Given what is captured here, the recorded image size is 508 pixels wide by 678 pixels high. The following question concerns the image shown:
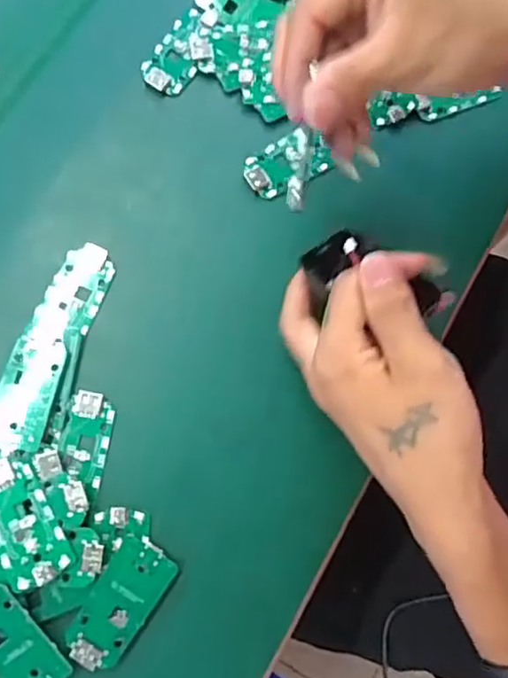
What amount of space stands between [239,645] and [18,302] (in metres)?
0.22

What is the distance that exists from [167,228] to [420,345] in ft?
0.57

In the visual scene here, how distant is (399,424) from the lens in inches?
10.31

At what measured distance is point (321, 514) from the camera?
0.34 metres

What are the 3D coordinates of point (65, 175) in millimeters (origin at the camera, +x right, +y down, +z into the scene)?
(-114, -98, 367)

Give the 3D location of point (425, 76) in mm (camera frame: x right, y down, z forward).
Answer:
(76, -116, 272)

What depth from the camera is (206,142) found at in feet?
1.25

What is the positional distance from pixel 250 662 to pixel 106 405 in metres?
0.15

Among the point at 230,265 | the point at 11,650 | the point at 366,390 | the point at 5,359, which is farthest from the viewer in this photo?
the point at 230,265

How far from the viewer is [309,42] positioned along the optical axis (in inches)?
10.56

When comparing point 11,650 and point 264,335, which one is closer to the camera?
point 11,650

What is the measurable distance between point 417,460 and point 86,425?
0.583 feet

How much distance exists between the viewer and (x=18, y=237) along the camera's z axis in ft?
1.17

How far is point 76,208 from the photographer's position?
36.4cm

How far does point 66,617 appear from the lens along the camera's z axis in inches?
12.10

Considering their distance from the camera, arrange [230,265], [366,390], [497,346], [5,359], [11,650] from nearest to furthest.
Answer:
[366,390] < [11,650] < [5,359] < [230,265] < [497,346]

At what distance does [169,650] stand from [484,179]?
343mm

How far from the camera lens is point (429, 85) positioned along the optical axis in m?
0.28

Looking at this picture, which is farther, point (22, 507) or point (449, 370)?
point (22, 507)

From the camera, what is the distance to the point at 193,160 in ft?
1.24

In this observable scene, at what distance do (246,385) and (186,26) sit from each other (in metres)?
0.23

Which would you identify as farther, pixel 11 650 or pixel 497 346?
pixel 497 346

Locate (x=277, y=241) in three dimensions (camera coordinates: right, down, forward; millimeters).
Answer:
(14, -60, 375)
